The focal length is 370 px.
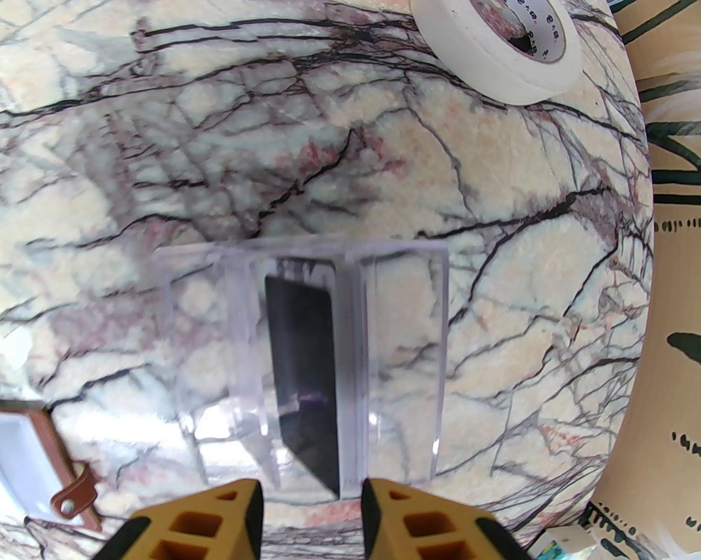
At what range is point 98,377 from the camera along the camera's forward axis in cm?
17.0

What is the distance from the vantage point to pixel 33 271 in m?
0.15

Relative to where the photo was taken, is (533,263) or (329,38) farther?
(533,263)

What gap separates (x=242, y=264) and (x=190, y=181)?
0.158ft

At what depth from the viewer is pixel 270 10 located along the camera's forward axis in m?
0.15

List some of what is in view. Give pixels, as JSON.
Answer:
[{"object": "clear case", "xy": [400, 351]}, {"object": "dark card", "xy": [304, 372]}]

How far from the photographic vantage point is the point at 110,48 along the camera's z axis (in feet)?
0.47

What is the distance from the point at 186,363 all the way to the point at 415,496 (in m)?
0.14

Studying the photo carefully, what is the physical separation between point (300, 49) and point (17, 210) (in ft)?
0.59

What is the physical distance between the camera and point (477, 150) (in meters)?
0.18

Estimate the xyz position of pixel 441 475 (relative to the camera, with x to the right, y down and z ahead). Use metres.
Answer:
(0.085, 0.132, 0.214)

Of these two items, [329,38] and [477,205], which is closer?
[329,38]

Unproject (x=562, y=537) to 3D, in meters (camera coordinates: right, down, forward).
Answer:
(0.263, 0.273, 0.239)

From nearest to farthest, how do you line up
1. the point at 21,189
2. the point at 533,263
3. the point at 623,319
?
the point at 21,189, the point at 533,263, the point at 623,319

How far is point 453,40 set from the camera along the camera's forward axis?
150 mm

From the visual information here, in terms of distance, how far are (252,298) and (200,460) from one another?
10.2cm

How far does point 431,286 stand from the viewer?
191 millimetres

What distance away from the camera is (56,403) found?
0.17m
